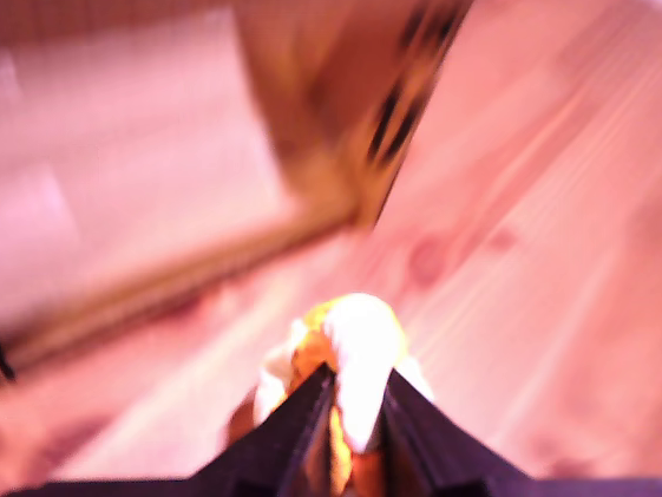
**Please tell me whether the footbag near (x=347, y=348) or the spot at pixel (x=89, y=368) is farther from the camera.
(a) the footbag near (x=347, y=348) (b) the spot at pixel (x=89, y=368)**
b

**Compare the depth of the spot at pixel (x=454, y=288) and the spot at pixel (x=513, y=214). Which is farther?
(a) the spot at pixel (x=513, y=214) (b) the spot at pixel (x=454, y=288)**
a

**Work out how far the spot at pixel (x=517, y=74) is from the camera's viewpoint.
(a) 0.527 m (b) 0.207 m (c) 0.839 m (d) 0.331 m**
d

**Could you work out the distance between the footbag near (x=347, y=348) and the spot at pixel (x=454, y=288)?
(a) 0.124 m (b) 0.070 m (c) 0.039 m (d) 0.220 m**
a

